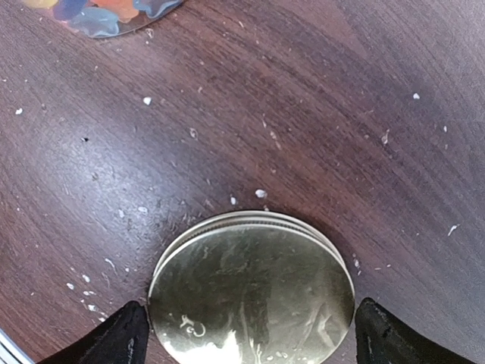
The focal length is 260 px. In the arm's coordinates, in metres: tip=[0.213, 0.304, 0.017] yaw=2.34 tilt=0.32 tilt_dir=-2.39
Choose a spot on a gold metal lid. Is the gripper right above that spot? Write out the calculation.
Gold metal lid: at (253, 287)
Where the gripper would land: (250, 318)
Offset right in the picture ~ 0.001 m
Offset up in the picture ~ 0.020 m
Picture right, in the arm's axes = (cos(yaw), sin(yaw)) = (cos(2.34), sin(2.34)) = (-0.696, 0.718)
Picture up, in the arm's axes = (-sin(yaw), cos(yaw)) = (-0.718, -0.696)
Move = offset right * picture right + offset up * picture up = 0.001 * (-0.696, 0.718) + 0.020 * (-0.718, -0.696) = (-0.015, -0.013) m
Goal = tip + move = (0.213, 0.304) + (-0.015, -0.013) = (0.198, 0.291) m
Length of the move = sqrt((-0.015)**2 + (-0.013)**2) = 0.01985 m
Lined up (within 0.02 m)? 0.01985 < 0.02, so yes
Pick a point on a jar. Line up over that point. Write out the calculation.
Jar: at (95, 18)
Where the gripper would land: (250, 318)
Offset right in the picture ~ -0.052 m
Offset up in the picture ~ 0.114 m
Picture right, in the arm's axes = (cos(yaw), sin(yaw)) = (cos(2.34), sin(2.34)) = (-0.696, 0.718)
Picture up, in the arm's axes = (-sin(yaw), cos(yaw)) = (-0.718, -0.696)
Move = offset right * picture right + offset up * picture up = -0.052 * (-0.696, 0.718) + 0.114 * (-0.718, -0.696) = (-0.046, -0.117) m
Goal = tip + move = (0.213, 0.304) + (-0.046, -0.117) = (0.167, 0.187) m
Length of the move = sqrt((-0.046)**2 + (-0.117)**2) = 0.126 m
Lined up before the move (within 0.02 m)? 0.126 >= 0.02, so no
